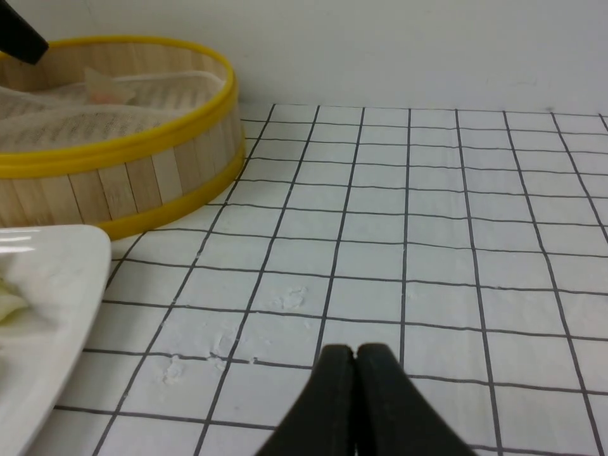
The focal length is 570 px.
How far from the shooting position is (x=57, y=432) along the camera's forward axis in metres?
0.279

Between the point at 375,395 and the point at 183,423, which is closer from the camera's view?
the point at 375,395

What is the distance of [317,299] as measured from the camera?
0.348 meters

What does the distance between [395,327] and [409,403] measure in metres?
0.239

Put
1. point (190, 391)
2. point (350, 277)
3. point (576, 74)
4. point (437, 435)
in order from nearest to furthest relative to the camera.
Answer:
point (437, 435) → point (190, 391) → point (350, 277) → point (576, 74)

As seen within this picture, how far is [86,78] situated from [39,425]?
41.3 centimetres

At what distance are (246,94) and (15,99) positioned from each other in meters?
0.216

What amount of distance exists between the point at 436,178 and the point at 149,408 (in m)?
0.283

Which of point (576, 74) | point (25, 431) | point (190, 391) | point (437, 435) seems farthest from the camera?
point (576, 74)

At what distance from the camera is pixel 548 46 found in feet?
1.726

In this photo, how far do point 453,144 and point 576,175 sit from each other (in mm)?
107

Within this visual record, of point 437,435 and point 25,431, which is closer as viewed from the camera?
point 437,435

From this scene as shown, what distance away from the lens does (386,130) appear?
1.770ft

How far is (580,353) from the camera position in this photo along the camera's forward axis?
0.297m

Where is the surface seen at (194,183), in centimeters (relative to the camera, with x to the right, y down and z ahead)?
(-8.1, -3.3, 43.5)

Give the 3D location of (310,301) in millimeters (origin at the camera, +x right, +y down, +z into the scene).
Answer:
(4, 45, 346)

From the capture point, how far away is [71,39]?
57.9cm

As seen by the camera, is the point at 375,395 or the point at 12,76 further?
the point at 12,76

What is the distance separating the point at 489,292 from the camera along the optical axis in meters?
0.342

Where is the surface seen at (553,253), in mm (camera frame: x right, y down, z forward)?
(164, 16, 370)

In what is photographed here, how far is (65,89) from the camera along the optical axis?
581 mm

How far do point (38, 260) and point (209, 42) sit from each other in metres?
0.302

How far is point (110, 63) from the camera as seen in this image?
59.0cm
